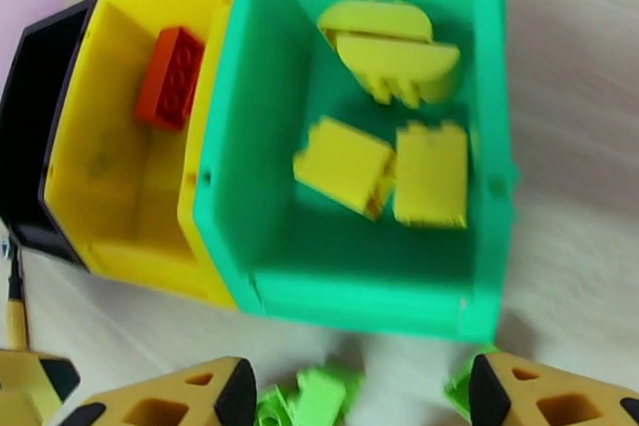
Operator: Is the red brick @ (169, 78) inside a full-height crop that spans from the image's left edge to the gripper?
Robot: Yes
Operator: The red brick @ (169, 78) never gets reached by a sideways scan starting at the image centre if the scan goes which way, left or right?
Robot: Right
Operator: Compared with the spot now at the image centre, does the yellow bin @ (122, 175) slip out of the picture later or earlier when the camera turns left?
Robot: Later
